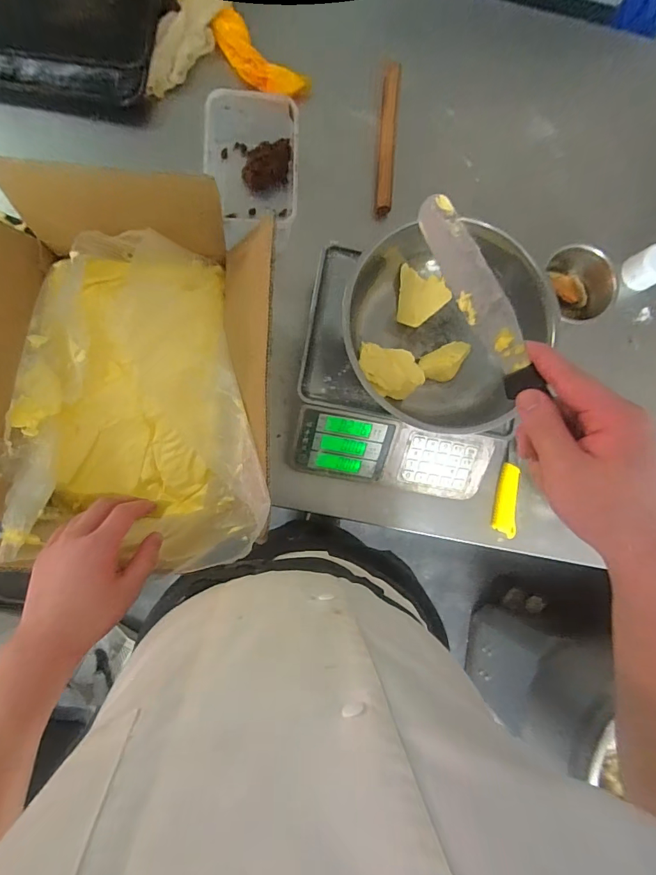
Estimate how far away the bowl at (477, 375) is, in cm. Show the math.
Edges: (343, 320), (559, 320)
Real size ≈ 30.5 cm
Apparent size = 559 − 343 = 216 px
Focal length ≈ 430 px
Depth = focal length × real size / apparent size = 430 × 30.5 / 216 = 60.7 cm
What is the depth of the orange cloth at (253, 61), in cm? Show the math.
Edges: (213, 18), (300, 100)
Real size ≈ 20.8 cm
Apparent size = √((300 − 213)² + (100 − 18)²) = 120 px
Depth = focal length × real size / apparent size = 430 × 20.8 / 120 = 74.5 cm
